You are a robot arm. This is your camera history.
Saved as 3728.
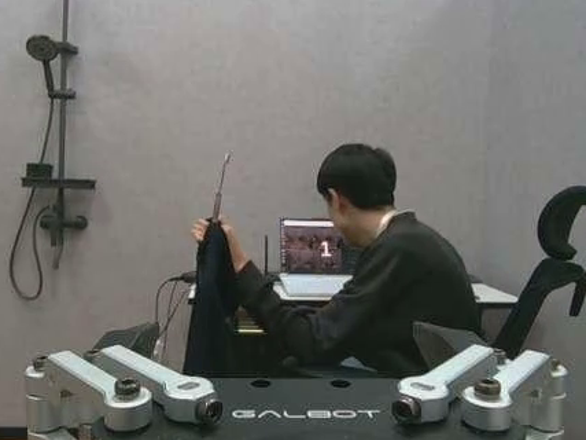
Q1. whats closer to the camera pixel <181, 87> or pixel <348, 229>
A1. Should be pixel <348, 229>.

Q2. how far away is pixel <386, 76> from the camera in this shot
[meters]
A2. Approximately 2.36 m.

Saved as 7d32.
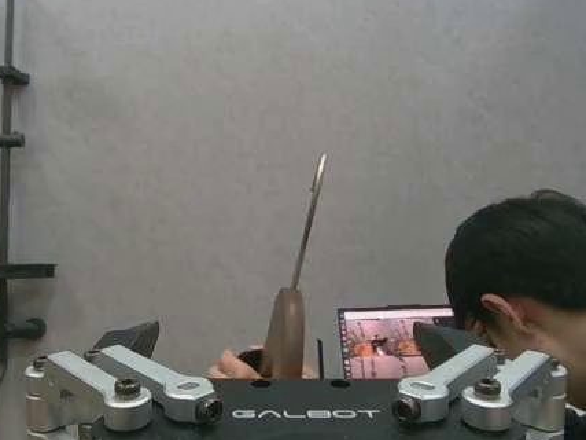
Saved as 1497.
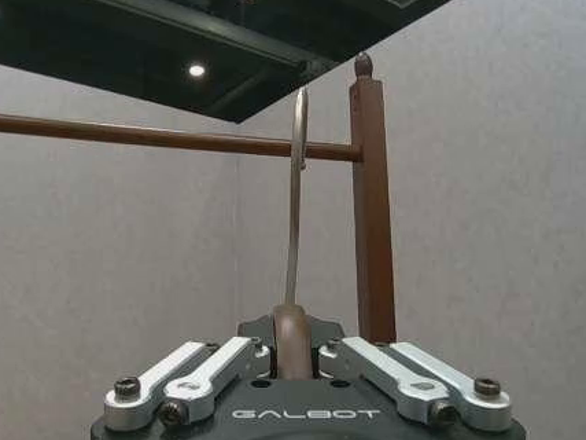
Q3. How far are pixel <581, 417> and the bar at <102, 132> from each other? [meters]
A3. Close to 1.24 m.

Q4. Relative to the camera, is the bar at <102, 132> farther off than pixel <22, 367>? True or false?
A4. false

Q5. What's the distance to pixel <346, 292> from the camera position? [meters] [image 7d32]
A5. I'd say 1.56 m.

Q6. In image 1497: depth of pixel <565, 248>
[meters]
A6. 1.36 m.

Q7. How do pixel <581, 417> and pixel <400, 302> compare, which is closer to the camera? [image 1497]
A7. Closer: pixel <581, 417>

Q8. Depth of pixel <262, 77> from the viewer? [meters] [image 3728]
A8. Pixel <262, 77> sits about 2.29 m away.

